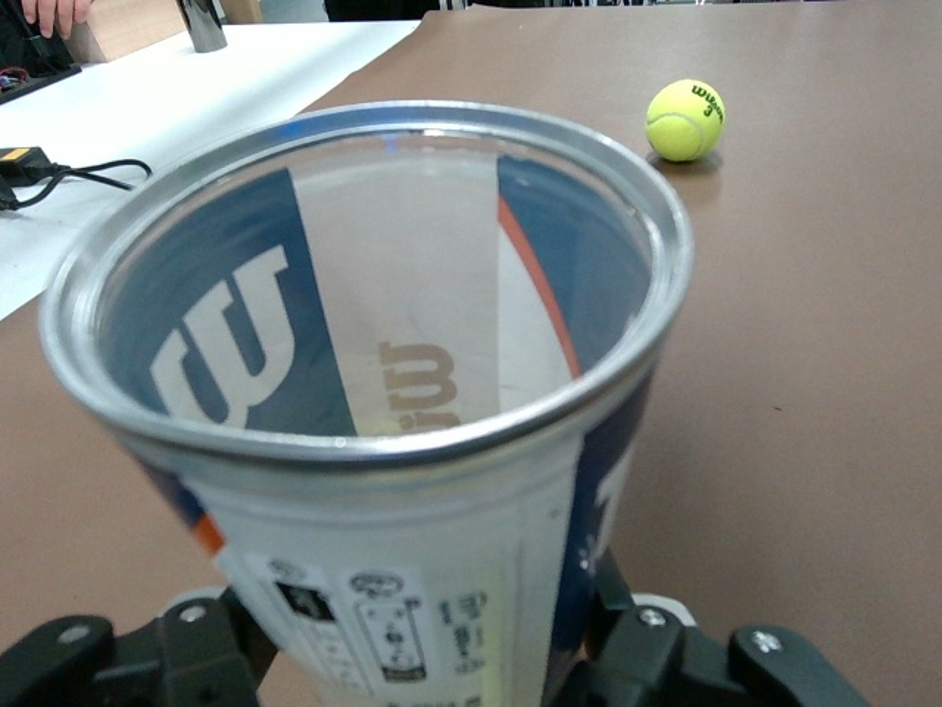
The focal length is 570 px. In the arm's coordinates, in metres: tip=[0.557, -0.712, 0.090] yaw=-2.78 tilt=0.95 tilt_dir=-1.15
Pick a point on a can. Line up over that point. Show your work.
Can: pixel (368, 332)
Going straight down, the gripper lands at: (474, 692)
Offset right in the image ≈ -0.015 m
Offset up in the image ≈ 0.046 m
Image right, in the arm's axes = (cos(yaw), sin(yaw)) = (cos(-2.78), sin(-2.78)) = (-0.935, -0.354)
Image up, in the arm's axes = (-sin(yaw), cos(yaw)) = (0.354, -0.935)
Move = offset right * image right + offset up * image up = -0.015 * (-0.935, -0.354) + 0.046 * (0.354, -0.935) = (0.030, -0.038) m
Goal = tip + move = (0.557, -0.712) + (0.030, -0.038) = (0.587, -0.750) m
Distance to move = sqrt(0.030^2 + (-0.038)^2) = 0.048 m
Lined up already (within 0.02 m)? 0.048 >= 0.02, so no
